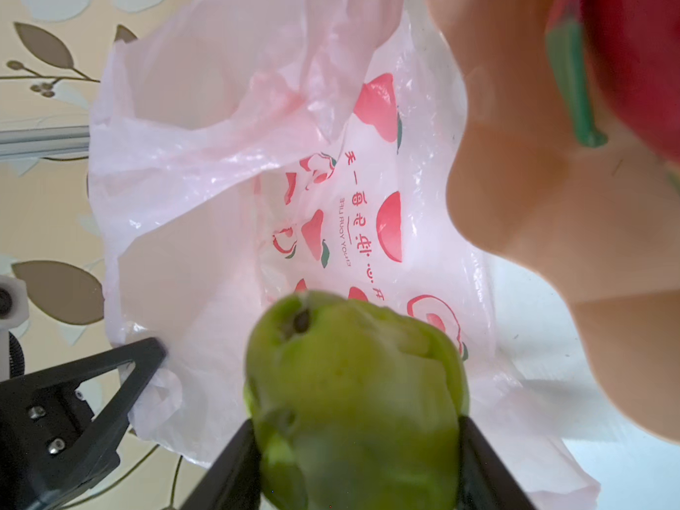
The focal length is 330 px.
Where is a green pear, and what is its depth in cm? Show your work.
Location: (356, 393)
Endpoints: (252, 416), (458, 426)
Size in pixels = sqrt((458 - 252)^2 + (426 - 416)^2) = 206 px
Physical size: about 5.3 cm
Depth = focal length * physical size / size in pixels = 330 * 5.3 / 206 = 8.5 cm
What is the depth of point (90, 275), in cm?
59.7
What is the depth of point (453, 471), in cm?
8.2
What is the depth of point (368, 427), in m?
0.08
